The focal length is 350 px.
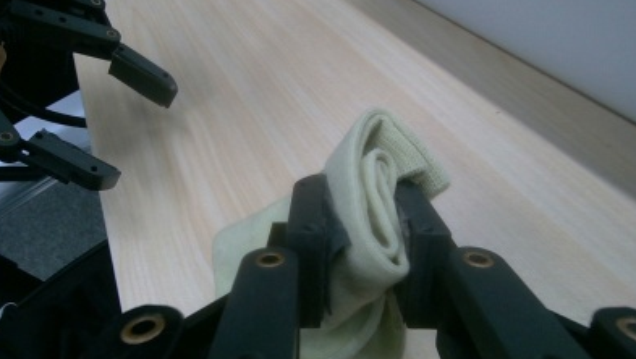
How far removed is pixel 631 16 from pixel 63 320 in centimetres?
37.7

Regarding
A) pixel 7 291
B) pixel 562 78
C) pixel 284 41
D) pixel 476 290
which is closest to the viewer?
pixel 476 290

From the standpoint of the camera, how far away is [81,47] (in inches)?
7.93

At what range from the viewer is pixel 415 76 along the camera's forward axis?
20.8 centimetres

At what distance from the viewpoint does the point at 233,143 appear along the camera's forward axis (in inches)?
8.59

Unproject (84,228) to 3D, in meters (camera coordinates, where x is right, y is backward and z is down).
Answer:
(-0.703, -1.058, 0.149)

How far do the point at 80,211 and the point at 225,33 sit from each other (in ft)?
3.549

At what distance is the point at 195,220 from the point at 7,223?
135.3cm

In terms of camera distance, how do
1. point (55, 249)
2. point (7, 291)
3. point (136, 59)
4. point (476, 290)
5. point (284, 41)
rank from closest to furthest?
point (476, 290), point (136, 59), point (284, 41), point (7, 291), point (55, 249)

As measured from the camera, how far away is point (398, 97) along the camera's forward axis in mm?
203

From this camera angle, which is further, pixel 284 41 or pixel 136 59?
pixel 284 41

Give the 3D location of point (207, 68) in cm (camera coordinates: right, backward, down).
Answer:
(-8.3, -26.4, -8.3)

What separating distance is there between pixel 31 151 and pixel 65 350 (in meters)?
0.163

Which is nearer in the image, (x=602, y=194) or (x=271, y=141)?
(x=602, y=194)

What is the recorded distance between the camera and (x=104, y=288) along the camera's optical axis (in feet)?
0.962

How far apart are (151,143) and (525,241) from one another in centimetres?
22.5

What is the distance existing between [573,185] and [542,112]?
42 mm

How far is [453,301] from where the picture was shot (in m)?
0.064

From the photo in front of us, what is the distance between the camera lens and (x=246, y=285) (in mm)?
62

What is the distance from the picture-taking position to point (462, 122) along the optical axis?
7.26 inches

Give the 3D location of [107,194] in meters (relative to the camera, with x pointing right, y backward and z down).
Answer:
(-0.134, -0.224, 0.010)

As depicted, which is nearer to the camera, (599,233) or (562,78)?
(599,233)

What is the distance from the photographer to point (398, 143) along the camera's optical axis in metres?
0.102
